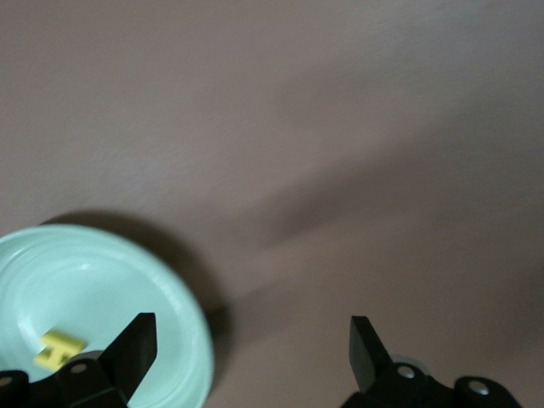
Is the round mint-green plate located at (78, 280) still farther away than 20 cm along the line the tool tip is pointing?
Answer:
Nope
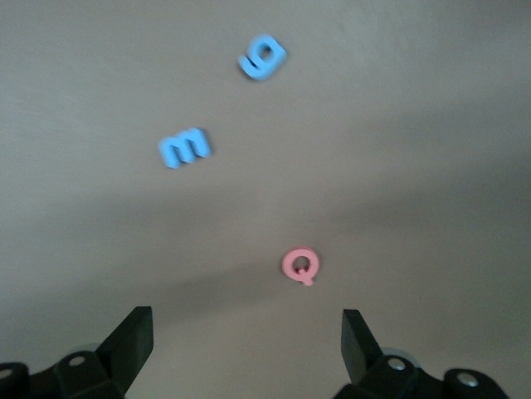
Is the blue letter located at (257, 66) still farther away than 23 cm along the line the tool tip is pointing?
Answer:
Nope
